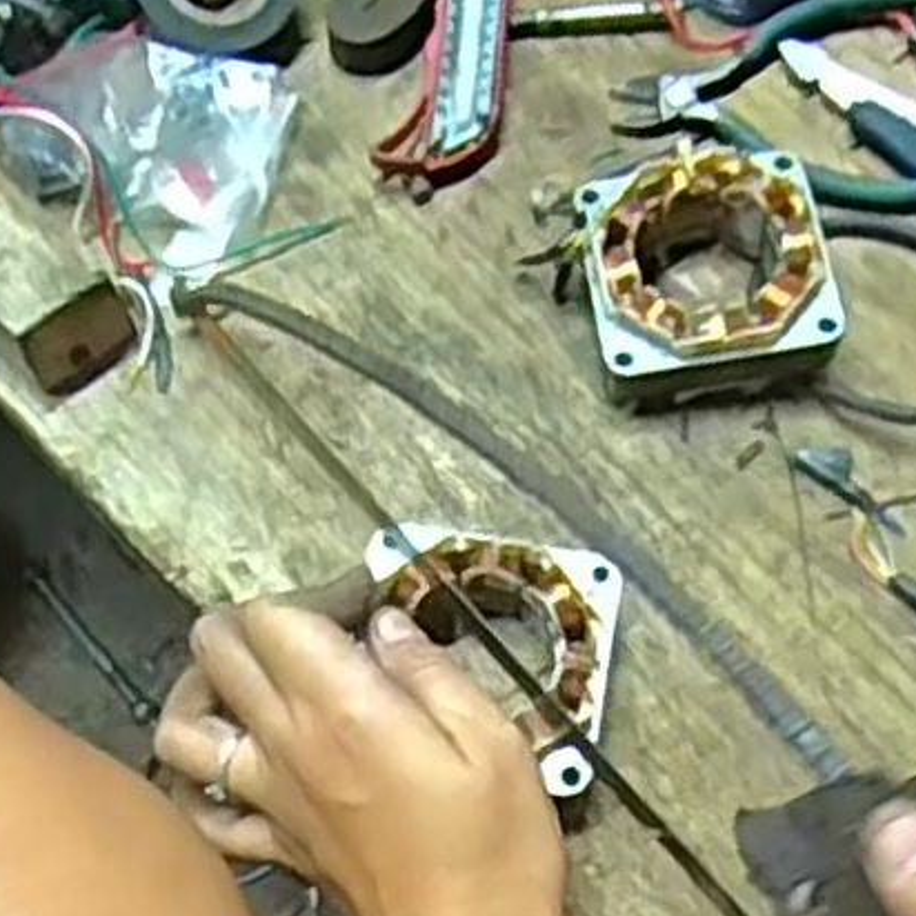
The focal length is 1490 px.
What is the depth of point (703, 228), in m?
0.47
